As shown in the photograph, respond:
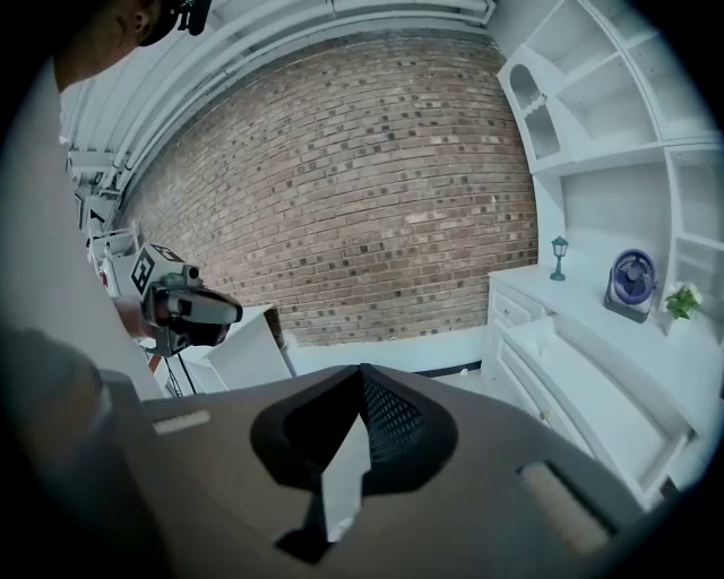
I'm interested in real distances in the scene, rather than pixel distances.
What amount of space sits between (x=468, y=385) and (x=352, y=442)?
0.84 m

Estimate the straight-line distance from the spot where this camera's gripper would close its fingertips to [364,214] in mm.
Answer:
901

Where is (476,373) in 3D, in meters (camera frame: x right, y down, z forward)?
(0.831, 0.650, 1.016)

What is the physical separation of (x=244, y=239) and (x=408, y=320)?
1221 millimetres

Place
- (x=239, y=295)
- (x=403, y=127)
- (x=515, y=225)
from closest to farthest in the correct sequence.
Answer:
(x=403, y=127)
(x=515, y=225)
(x=239, y=295)

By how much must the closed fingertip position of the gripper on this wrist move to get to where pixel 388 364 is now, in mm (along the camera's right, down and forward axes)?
(197, 523, 1036)

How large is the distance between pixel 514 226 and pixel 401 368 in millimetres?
1194

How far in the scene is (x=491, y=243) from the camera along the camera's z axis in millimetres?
856

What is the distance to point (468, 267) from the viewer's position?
915 mm

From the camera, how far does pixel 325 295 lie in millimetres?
1070

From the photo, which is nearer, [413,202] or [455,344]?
[413,202]

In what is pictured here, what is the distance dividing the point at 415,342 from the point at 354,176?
108.1 centimetres

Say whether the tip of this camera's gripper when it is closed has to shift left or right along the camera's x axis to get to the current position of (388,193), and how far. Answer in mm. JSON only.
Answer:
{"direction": "right", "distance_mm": 150}

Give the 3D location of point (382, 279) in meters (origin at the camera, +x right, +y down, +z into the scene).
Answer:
(0.123, -0.025, 0.997)

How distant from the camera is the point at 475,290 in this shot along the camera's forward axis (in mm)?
949

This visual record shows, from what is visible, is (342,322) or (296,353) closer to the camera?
(342,322)

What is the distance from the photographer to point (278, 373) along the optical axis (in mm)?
1067

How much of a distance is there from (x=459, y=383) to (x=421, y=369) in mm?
294

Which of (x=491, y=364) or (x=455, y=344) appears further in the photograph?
(x=455, y=344)

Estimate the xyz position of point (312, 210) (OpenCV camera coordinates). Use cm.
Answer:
(-28.2, -42.1, 91.7)

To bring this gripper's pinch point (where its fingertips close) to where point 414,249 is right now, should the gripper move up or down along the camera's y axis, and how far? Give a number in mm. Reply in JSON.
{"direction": "up", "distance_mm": 248}

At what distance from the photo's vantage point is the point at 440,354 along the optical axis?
1.07m

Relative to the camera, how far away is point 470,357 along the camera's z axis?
1.03 m

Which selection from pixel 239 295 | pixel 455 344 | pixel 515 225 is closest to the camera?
pixel 515 225

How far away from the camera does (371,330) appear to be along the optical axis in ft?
3.63

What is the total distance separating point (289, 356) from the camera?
1.25m

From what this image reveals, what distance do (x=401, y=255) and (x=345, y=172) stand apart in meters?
0.55
